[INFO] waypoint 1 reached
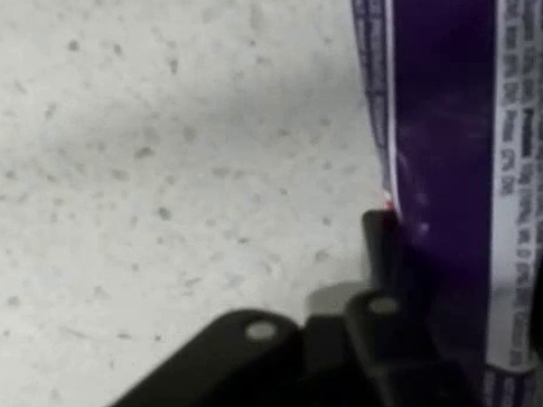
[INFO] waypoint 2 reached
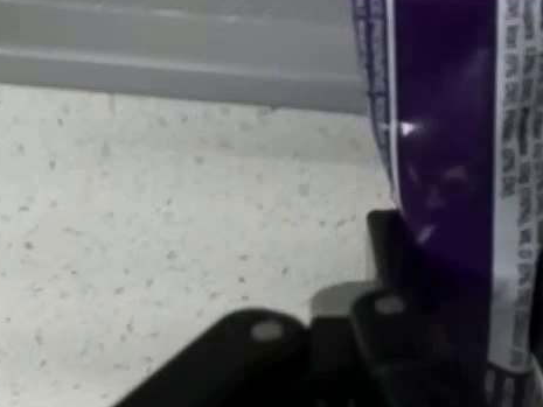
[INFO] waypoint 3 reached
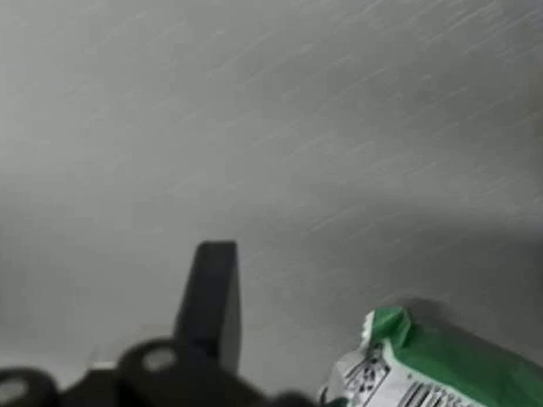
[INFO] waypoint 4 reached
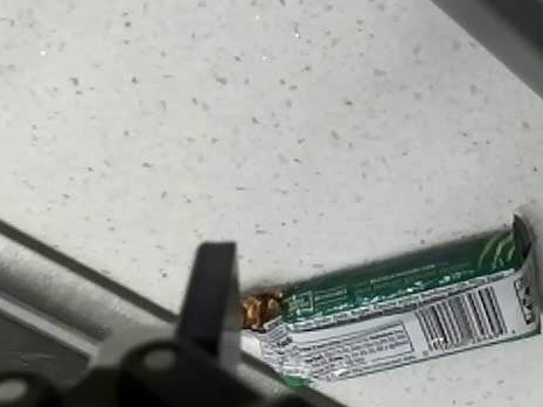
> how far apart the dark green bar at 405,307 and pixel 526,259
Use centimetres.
approx. 4.9 cm
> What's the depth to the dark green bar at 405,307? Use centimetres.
approx. 32.9 cm
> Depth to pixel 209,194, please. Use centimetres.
approx. 33.2 cm
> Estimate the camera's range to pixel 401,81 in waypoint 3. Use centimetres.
approx. 23.3 cm
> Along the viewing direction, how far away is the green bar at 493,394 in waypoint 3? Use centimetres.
approx. 25.4 cm
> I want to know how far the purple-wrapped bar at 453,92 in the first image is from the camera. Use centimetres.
approx. 13.7 cm
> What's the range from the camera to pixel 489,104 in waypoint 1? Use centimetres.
approx. 13.7 cm
